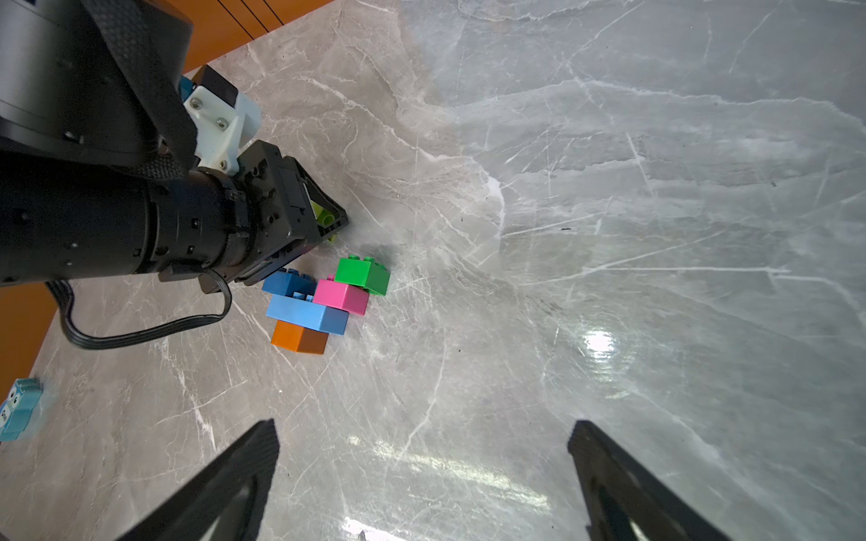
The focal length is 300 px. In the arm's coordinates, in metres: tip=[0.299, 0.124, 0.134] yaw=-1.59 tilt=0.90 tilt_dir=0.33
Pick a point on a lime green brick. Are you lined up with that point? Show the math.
Lime green brick: pixel (362, 273)
Spot straight below the gripper: (499, 412)
Gap right in the picture ≈ -0.094 m
Gap up in the picture ≈ 0.092 m
Picture right, in the arm's axes = (cos(yaw), sin(yaw)) = (cos(-1.59), sin(-1.59)) = (-0.019, -1.000)
Picture up, in the arm's axes = (-sin(yaw), cos(yaw)) = (1.000, -0.019)
Move = gap right × picture right + gap up × picture up = -0.094 × (-0.019, -1.000) + 0.092 × (1.000, -0.019) = (0.094, 0.092) m
New position = tip + move = (0.299, 0.124) + (0.094, 0.092) = (0.393, 0.216) m
Distance to move = √(0.094² + 0.092²) = 0.132 m
Lined up (within 0.02 m)? 0.132 ≥ 0.02, so no
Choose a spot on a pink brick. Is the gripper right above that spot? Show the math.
Pink brick: pixel (347, 297)
Spot straight below the gripper: (499, 412)
Gap right in the picture ≈ -0.109 m
Gap up in the picture ≈ 0.076 m
Picture right, in the arm's axes = (cos(yaw), sin(yaw)) = (cos(-1.59), sin(-1.59)) = (-0.019, -1.000)
Picture up, in the arm's axes = (-sin(yaw), cos(yaw)) = (1.000, -0.019)
Move = gap right × picture right + gap up × picture up = -0.109 × (-0.019, -1.000) + 0.076 × (1.000, -0.019) = (0.078, 0.108) m
New position = tip + move = (0.299, 0.124) + (0.078, 0.108) = (0.377, 0.232) m
Distance to move = √(0.078² + 0.108²) = 0.133 m
Lined up (within 0.02 m)? 0.133 ≥ 0.02, so no
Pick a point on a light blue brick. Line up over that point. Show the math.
Light blue brick: pixel (293, 310)
Spot straight below the gripper: (499, 412)
Gap right in the picture ≈ -0.160 m
Gap up in the picture ≈ 0.069 m
Picture right, in the arm's axes = (cos(yaw), sin(yaw)) = (cos(-1.59), sin(-1.59)) = (-0.019, -1.000)
Picture up, in the arm's axes = (-sin(yaw), cos(yaw)) = (1.000, -0.019)
Move = gap right × picture right + gap up × picture up = -0.160 × (-0.019, -1.000) + 0.069 × (1.000, -0.019) = (0.072, 0.159) m
New position = tip + move = (0.299, 0.124) + (0.072, 0.159) = (0.371, 0.283) m
Distance to move = √(0.072² + 0.159²) = 0.175 m
Lined up already (within 0.02 m)? 0.175 ≥ 0.02, so no
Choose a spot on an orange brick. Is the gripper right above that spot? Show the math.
Orange brick: pixel (296, 339)
Spot straight below the gripper: (499, 412)
Gap right in the picture ≈ -0.153 m
Gap up in the picture ≈ 0.047 m
Picture right, in the arm's axes = (cos(yaw), sin(yaw)) = (cos(-1.59), sin(-1.59)) = (-0.019, -1.000)
Picture up, in the arm's axes = (-sin(yaw), cos(yaw)) = (1.000, -0.019)
Move = gap right × picture right + gap up × picture up = -0.153 × (-0.019, -1.000) + 0.047 × (1.000, -0.019) = (0.050, 0.152) m
New position = tip + move = (0.299, 0.124) + (0.050, 0.152) = (0.349, 0.276) m
Distance to move = √(0.050² + 0.152²) = 0.160 m
Lined up (within 0.02 m)? 0.160 ≥ 0.02, so no
